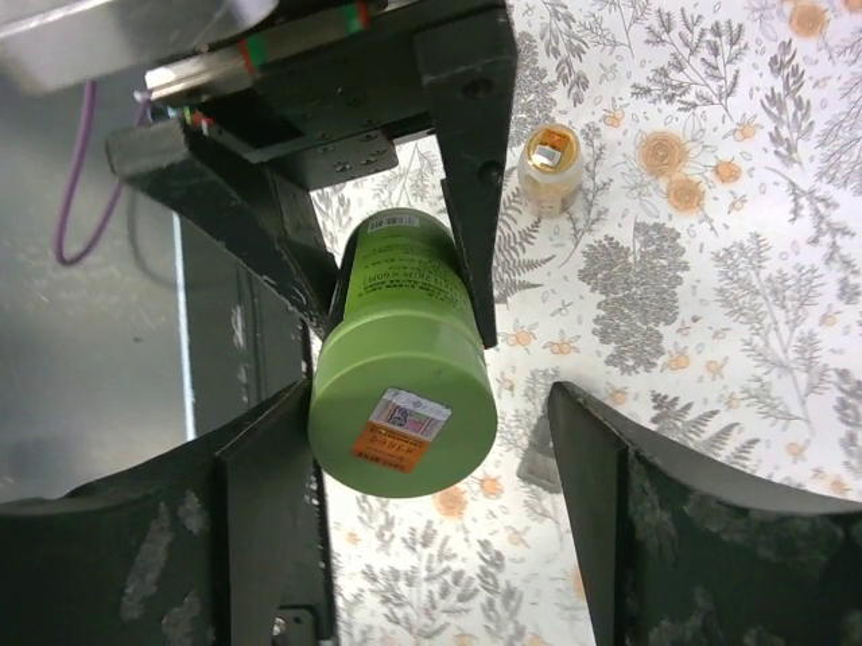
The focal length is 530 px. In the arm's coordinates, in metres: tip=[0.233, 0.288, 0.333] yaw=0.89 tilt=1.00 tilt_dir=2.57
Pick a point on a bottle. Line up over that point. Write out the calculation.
Bottle: at (552, 160)
Going straight down, the gripper lands at: (430, 397)
Offset right in the image ≈ 0.049 m
Offset up in the image ≈ 0.163 m
Image right, in the arm's axes = (cos(yaw), sin(yaw)) = (cos(0.89), sin(0.89)) = (0.629, 0.777)
Image up, in the arm's axes = (-sin(yaw), cos(yaw)) = (-0.777, 0.629)
Move = offset right × image right + offset up × image up = 0.049 × (0.629, 0.777) + 0.163 × (-0.777, 0.629) = (-0.096, 0.141) m
New position = tip + move = (0.233, 0.288) + (-0.096, 0.141) = (0.137, 0.429) m
Length of the move = √((-0.096)² + 0.141²) = 0.171 m
Already lined up (within 0.02 m)? 0.171 ≥ 0.02, so no
